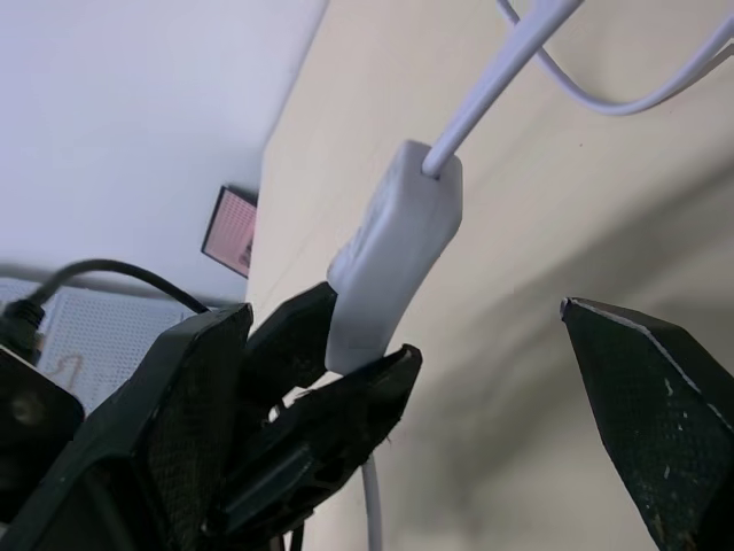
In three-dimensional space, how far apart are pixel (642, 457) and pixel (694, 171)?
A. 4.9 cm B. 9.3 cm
B.

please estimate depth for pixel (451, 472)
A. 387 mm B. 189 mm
B.

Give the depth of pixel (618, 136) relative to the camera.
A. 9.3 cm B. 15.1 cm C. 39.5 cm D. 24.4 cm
B.

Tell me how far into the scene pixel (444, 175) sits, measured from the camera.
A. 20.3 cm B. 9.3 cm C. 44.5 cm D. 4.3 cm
B.

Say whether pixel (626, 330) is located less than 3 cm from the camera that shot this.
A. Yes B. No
B.

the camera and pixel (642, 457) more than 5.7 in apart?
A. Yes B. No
B.

